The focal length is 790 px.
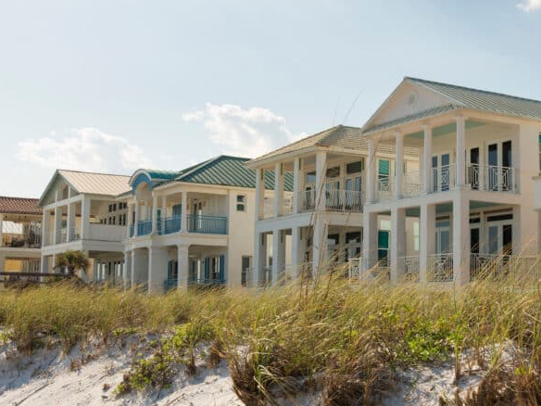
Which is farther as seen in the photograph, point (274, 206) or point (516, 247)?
point (274, 206)

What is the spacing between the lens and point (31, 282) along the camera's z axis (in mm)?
27688

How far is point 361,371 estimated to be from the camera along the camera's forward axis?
6.79 metres

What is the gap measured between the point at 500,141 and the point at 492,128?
1.67 feet

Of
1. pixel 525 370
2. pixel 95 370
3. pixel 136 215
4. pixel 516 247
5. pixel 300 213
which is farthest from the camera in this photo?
pixel 136 215

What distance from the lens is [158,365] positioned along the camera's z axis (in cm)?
981

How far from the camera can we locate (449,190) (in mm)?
23717

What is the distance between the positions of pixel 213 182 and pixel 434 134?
12733 mm

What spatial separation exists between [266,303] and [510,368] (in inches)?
122

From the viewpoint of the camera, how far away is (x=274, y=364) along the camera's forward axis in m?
7.03

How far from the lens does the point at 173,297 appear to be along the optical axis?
14.2 metres

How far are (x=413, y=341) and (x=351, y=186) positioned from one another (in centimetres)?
2477

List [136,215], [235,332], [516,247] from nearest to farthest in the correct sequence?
[235,332]
[516,247]
[136,215]

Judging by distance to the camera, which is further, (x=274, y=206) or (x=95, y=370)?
(x=274, y=206)

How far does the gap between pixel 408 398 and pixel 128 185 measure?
43.1 meters

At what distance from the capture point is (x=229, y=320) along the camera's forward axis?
8864 mm

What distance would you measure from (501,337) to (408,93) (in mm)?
20935

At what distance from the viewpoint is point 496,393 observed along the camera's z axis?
5912 millimetres

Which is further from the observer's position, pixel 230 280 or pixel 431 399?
pixel 230 280

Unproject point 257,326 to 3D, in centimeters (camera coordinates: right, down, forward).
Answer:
(-12, 117, 748)

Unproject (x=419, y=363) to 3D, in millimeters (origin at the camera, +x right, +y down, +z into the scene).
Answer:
(1353, 1464, 7107)

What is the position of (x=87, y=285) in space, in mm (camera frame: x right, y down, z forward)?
(-4347, 1981, 19221)

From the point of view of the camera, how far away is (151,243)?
38.3 metres
